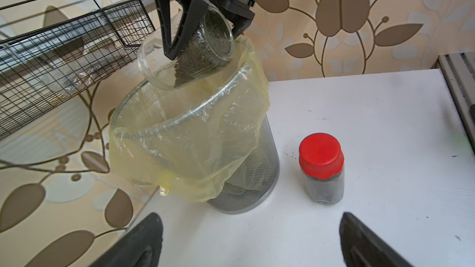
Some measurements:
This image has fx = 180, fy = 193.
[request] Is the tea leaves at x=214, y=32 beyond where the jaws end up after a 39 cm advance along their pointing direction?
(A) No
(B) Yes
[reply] (A) No
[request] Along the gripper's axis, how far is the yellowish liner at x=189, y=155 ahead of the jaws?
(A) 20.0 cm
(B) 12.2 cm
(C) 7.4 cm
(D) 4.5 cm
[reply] (B) 12.2 cm
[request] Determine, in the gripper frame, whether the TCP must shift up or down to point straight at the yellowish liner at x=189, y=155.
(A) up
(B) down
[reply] (B) down
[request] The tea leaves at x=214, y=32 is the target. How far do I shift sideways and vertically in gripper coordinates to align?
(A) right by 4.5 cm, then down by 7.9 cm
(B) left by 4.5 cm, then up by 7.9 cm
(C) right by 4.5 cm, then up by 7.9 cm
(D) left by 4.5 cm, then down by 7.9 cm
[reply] (B) left by 4.5 cm, then up by 7.9 cm
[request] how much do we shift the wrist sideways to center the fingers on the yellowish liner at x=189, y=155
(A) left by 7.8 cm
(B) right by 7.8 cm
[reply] (A) left by 7.8 cm
